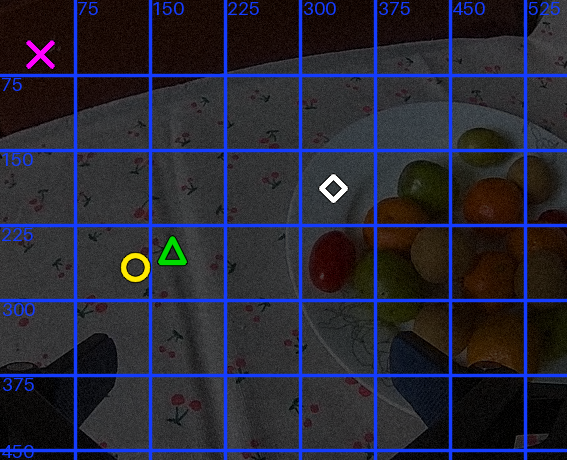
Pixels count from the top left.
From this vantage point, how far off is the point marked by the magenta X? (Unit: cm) The camera is 27.0 cm from the point marked by the magenta X.
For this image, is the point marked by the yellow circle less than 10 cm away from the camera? No.
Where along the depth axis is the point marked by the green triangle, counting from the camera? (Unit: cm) Depth: 26.2 cm.
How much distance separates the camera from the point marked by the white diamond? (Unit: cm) The depth is 26.8 cm.
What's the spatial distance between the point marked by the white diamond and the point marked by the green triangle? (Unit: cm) I'd say 9.4 cm.
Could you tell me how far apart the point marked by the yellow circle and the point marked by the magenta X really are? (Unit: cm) Somewhere around 15.2 cm.
